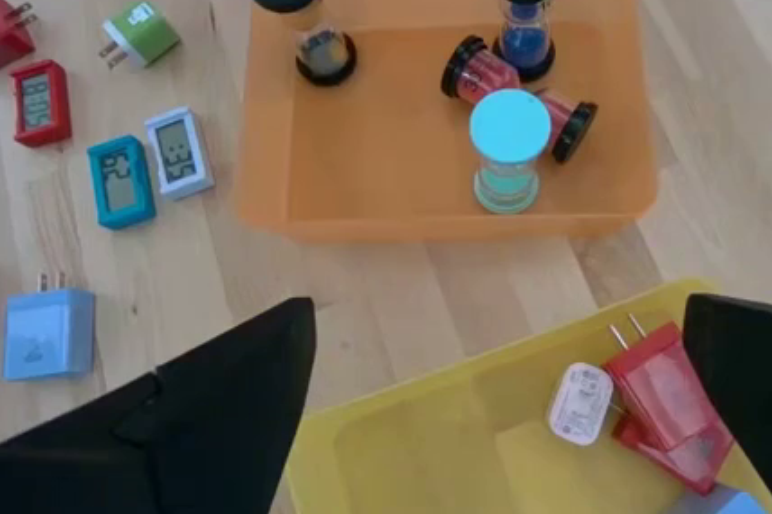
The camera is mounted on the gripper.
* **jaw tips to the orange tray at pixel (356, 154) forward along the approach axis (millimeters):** 322
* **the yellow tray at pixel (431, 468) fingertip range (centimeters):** 28.7
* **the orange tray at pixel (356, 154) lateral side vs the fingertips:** left
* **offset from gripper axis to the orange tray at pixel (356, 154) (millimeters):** left by 79, then down by 47
